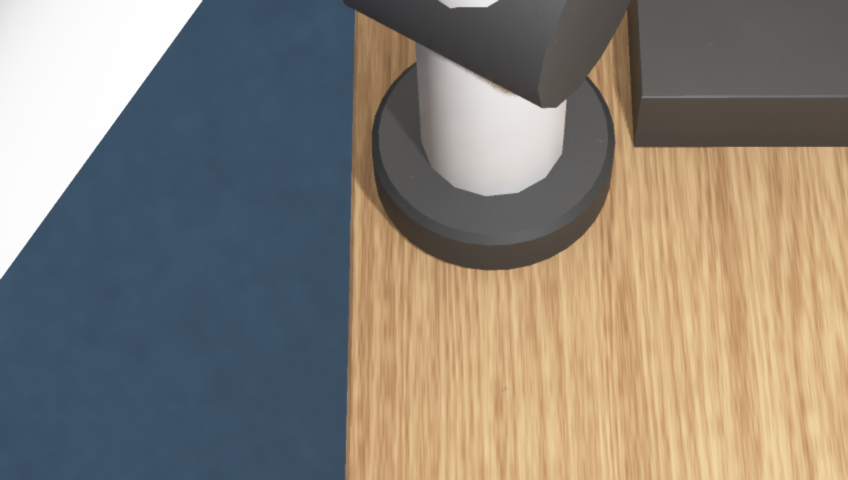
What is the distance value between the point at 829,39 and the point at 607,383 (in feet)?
0.699

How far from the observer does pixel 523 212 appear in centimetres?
85.2

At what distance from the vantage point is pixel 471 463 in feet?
2.711

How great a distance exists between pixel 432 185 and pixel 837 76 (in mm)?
213

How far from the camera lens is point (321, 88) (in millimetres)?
2014

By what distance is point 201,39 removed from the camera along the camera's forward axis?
2.053m

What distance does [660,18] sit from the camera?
888 mm

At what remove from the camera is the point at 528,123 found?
0.805 m

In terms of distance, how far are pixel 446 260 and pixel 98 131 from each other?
0.439 meters

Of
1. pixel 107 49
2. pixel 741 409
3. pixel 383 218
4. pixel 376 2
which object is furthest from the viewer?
pixel 383 218

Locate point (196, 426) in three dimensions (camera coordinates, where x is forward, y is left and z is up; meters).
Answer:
(1.813, 0.241, -0.198)

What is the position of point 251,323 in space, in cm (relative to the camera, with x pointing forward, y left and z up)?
(186.9, 18.9, -9.1)

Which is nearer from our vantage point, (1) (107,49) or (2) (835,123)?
(1) (107,49)

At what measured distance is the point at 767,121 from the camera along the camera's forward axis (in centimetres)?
88.4

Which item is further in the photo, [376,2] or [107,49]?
[376,2]

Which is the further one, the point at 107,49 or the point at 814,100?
the point at 814,100

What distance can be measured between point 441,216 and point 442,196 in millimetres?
12

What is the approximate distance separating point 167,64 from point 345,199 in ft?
0.945

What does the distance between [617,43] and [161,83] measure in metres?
1.163

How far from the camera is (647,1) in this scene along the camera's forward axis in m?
0.894

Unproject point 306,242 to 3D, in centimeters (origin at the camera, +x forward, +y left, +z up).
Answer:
(191.5, 13.2, -0.3)

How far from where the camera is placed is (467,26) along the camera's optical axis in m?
0.715

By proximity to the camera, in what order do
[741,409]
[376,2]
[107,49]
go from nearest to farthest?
[107,49]
[376,2]
[741,409]
